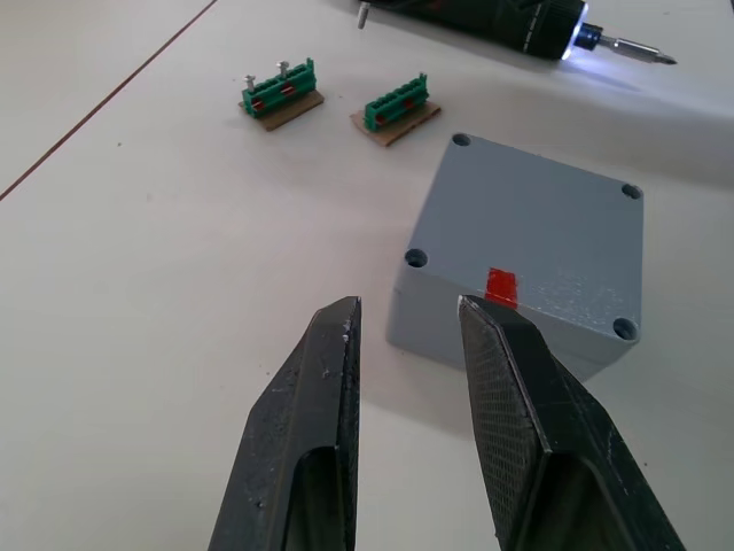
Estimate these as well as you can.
Checking: how far is the lid at (538, 218) from the electric screwdriver at (493, 24)? I need it in mm.
Answer:
Around 211 mm
Roughly how far is the point at (486, 425) from the point at (455, 241) in the actual scene? I need it in mm.
Answer:
Around 78 mm
What is the distance between the camera and the lid at (538, 218)? I need it in mm.
Answer:
Around 157 mm
